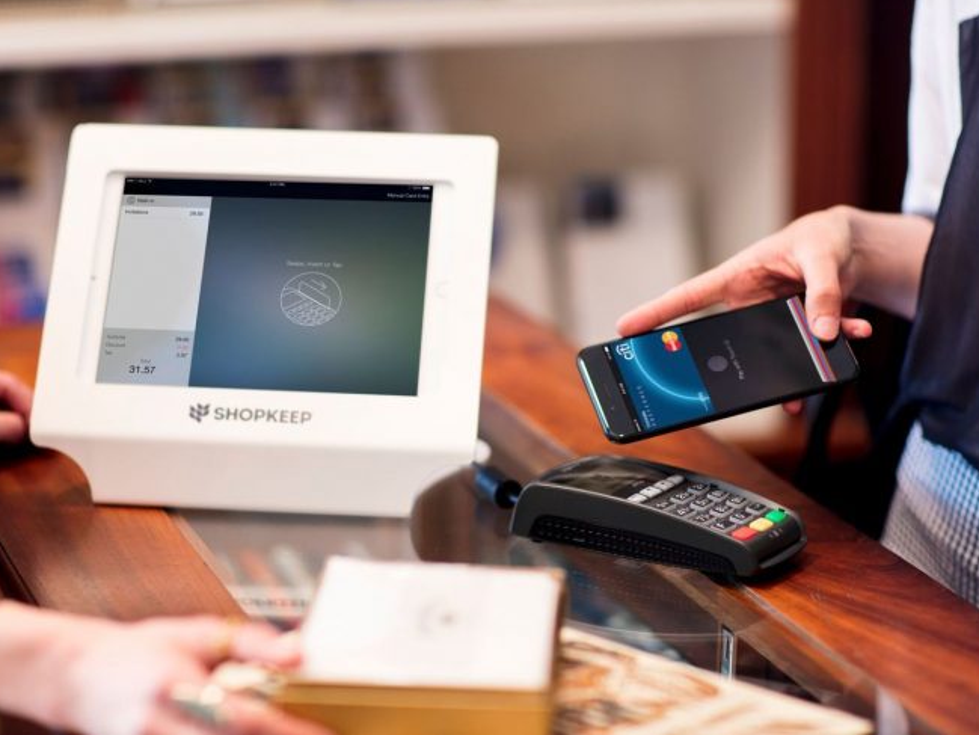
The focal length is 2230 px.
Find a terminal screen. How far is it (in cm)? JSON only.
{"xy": [269, 287], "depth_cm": 128.8}
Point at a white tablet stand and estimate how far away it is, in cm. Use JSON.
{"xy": [267, 316], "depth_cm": 128.4}
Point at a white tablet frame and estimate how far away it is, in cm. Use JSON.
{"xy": [340, 427], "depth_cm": 126.5}
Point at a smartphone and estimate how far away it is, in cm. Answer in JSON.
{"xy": [711, 369], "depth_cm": 126.6}
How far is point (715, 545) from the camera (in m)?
1.19
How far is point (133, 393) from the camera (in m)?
1.28
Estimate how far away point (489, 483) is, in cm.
131.7
